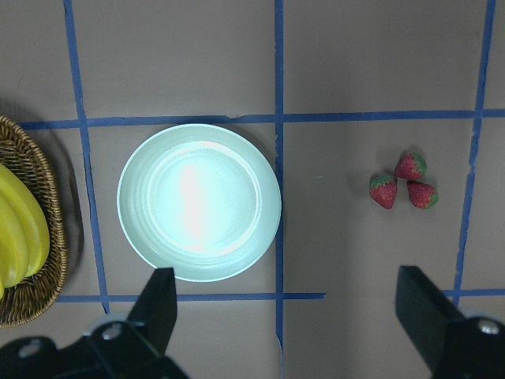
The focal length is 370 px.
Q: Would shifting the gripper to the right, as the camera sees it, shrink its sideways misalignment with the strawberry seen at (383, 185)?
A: yes
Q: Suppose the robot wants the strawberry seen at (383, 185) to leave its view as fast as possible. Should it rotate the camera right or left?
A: left
